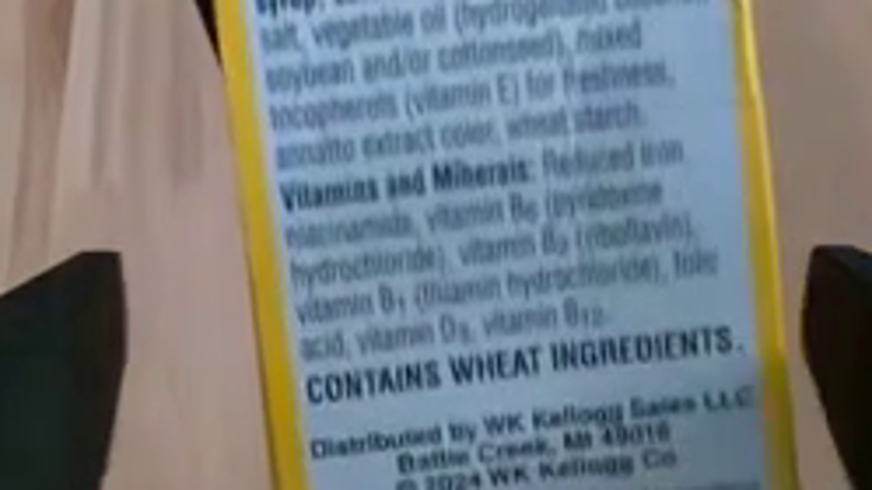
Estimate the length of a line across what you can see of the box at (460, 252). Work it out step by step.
Real span ≈ 4.0 cm
Edges: (253, 279), (770, 214)
Apparent span = √((770 − 253)² + (279 − 214)²) = 521 px
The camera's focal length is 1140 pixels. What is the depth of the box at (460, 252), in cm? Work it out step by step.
Depth = focal length × real span ÷ apparent span = 1140 × 4.0 ÷ 521 = 8.8 cm
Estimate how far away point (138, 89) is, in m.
0.32
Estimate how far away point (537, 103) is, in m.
0.09
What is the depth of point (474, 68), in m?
0.09
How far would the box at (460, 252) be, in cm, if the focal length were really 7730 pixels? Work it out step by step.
Depth = focal length × real span ÷ apparent span = 7730 × 4.0 ÷ 521 = 59.3 cm
